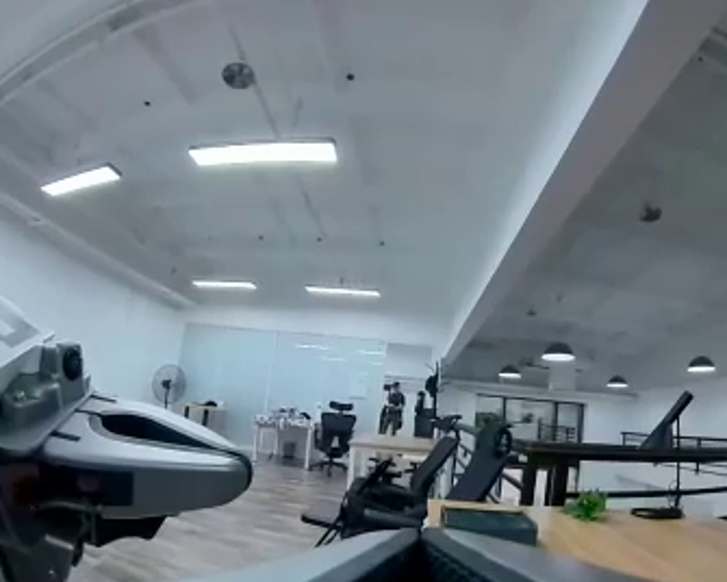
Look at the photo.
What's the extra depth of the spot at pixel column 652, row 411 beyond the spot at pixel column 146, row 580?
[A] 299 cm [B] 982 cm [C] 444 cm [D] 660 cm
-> A
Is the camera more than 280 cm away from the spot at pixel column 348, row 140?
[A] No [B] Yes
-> B
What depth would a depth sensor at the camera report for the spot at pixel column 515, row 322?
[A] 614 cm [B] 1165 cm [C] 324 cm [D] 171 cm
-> A
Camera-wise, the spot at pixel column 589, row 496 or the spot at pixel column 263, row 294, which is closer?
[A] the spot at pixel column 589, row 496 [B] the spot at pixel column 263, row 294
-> A
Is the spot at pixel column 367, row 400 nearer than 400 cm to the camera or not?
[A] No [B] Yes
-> A
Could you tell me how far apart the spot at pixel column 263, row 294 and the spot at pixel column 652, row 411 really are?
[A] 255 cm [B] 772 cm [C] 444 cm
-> B
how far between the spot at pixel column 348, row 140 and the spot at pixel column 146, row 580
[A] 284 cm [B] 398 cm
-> B
